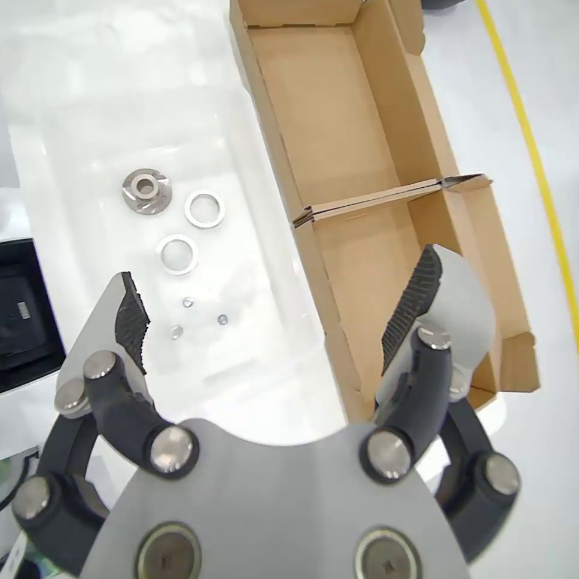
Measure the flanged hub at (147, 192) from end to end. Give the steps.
True span: about 5.4 cm
Opposite edges: (147, 168), (147, 215)
Span in the image = 215 - 168 = 47 px
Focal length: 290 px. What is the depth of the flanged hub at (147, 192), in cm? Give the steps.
Distance from the camera = focal length * true span / span in the image = 290 * 5.4 / 47 = 33.3 cm
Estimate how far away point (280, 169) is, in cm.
36.9
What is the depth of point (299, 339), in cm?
38.9
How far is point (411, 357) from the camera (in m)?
0.078
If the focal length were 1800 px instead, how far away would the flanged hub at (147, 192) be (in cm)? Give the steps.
Distance from the camera = focal length * true span / span in the image = 1800 * 5.4 / 47 = 206.8 cm
